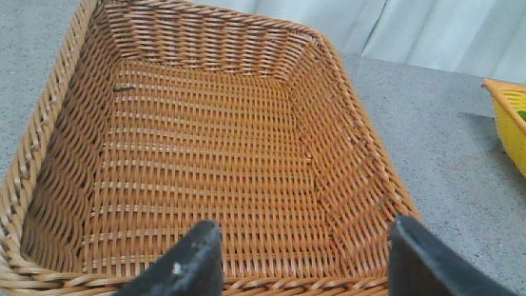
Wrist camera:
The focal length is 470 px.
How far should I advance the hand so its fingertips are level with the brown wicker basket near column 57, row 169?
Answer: 0.166 m
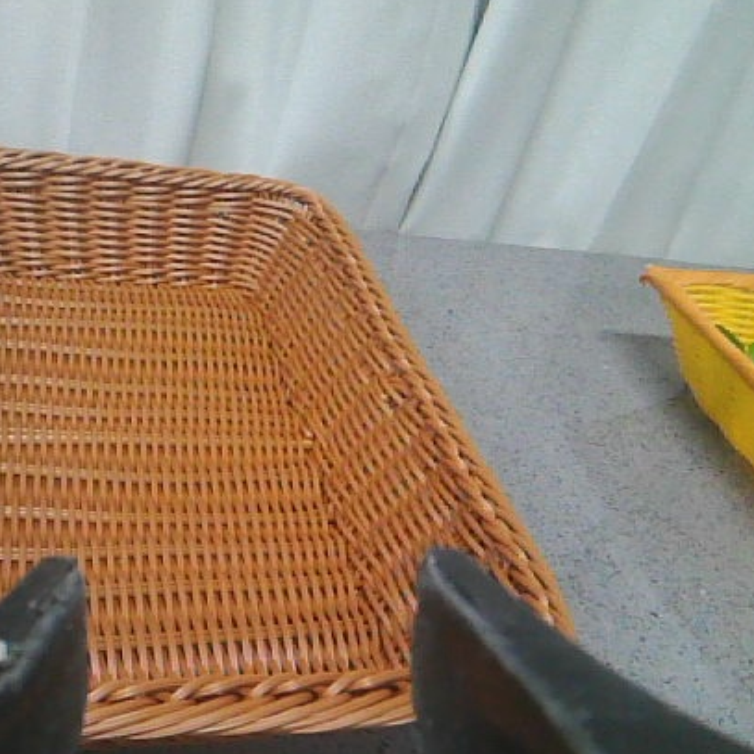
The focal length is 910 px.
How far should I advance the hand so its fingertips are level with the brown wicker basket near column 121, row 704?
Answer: 0.092 m
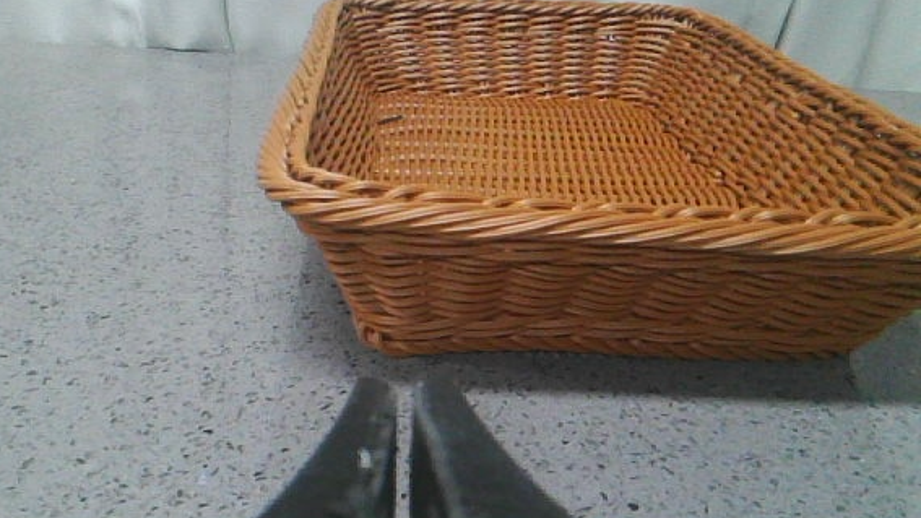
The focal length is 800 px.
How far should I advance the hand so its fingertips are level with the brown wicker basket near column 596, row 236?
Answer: 0.103 m
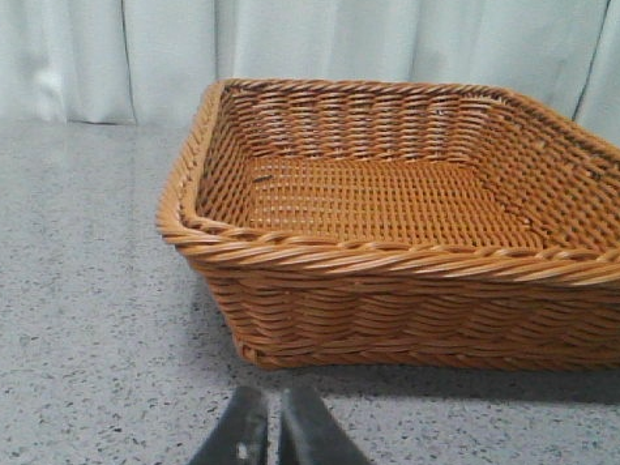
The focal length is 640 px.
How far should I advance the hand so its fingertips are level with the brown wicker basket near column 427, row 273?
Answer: 0.103 m
